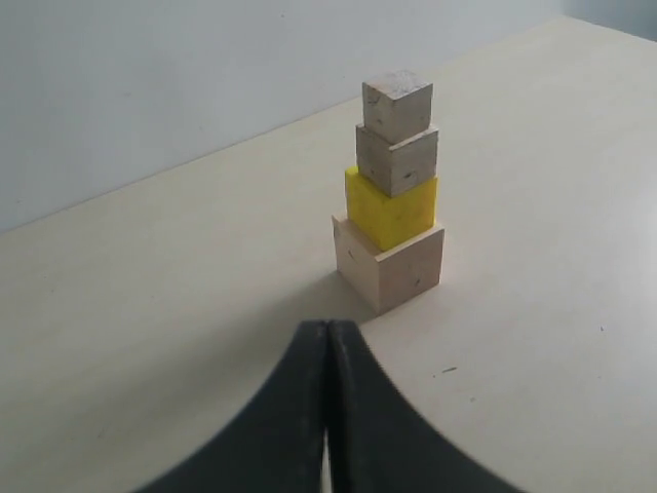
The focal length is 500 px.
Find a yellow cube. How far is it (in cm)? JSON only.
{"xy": [391, 221], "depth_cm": 44.1}
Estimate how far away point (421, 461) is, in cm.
6.5
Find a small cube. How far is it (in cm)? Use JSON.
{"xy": [395, 97], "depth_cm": 37.2}
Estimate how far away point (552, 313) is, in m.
0.489
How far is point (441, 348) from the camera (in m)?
0.469
